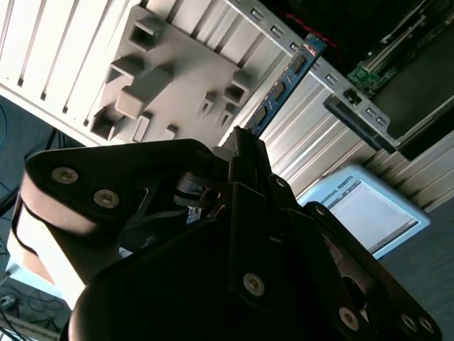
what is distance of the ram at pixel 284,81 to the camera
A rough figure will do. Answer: 16 centimeters.
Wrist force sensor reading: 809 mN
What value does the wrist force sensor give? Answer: 809 mN
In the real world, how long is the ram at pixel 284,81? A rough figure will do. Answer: 6 centimeters.
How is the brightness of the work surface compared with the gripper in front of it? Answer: Surface brightly lit, gripper dark
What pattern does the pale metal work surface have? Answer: It has long parallel grooves running across it.
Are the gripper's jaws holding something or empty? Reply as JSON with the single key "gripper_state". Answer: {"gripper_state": "holding something"}
